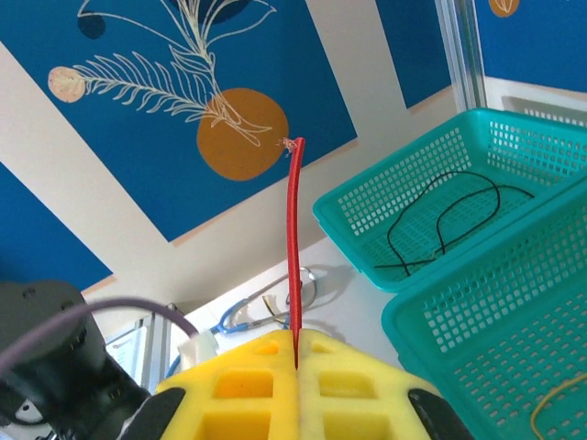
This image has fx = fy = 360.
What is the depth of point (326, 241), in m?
0.691
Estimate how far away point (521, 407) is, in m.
0.353
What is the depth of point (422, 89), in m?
0.676
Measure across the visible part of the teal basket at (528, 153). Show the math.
True span: about 35.2 cm
Edges: (344, 255), (562, 123)
Apparent span = sqrt((562 - 344)^2 + (255 - 123)^2) = 255 px
